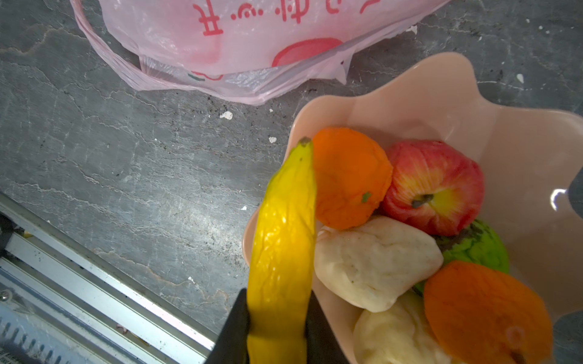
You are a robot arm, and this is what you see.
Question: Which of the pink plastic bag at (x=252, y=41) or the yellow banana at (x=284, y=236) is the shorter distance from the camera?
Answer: The yellow banana

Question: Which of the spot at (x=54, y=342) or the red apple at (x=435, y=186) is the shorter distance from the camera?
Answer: The red apple at (x=435, y=186)

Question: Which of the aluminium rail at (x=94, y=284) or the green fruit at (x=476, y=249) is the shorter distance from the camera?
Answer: The green fruit

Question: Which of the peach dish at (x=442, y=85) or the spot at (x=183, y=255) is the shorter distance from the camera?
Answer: The peach dish at (x=442, y=85)

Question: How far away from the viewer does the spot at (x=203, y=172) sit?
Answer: 21.2 cm

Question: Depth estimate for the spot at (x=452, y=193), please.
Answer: 12.8 cm

